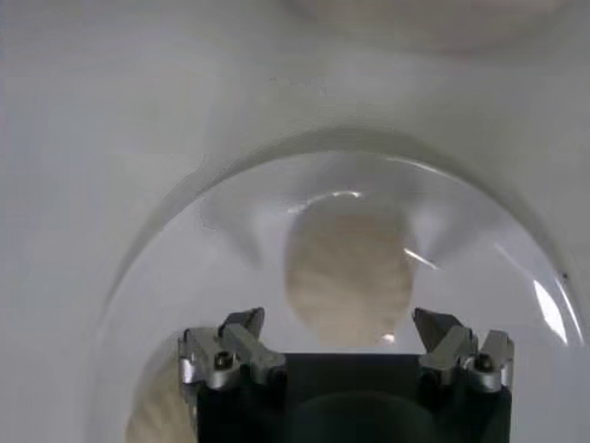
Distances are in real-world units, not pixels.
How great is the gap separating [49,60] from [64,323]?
179 mm

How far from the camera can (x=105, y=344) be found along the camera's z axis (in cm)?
24.7

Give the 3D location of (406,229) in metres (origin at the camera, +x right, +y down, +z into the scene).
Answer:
(0.075, 0.005, 0.260)

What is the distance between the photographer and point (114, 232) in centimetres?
27.4

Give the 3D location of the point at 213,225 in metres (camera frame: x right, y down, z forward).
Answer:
(-0.051, 0.003, 0.252)

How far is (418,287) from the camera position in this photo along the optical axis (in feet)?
0.858

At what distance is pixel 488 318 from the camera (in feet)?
0.849

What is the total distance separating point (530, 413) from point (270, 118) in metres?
0.269

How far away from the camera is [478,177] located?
0.268m

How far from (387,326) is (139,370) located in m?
0.162

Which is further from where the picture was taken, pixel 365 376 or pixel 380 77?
pixel 380 77

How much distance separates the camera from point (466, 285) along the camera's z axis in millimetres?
260

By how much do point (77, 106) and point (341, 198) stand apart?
19.1 cm

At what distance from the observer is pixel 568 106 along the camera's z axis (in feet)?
0.878

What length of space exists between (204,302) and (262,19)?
0.197 m

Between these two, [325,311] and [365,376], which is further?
[325,311]

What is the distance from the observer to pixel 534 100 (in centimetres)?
26.8

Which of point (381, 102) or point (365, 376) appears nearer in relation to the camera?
point (365, 376)

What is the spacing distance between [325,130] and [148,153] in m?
0.122

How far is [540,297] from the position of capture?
254 millimetres

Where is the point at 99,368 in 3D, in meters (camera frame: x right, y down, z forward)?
(-0.119, 0.090, 0.247)
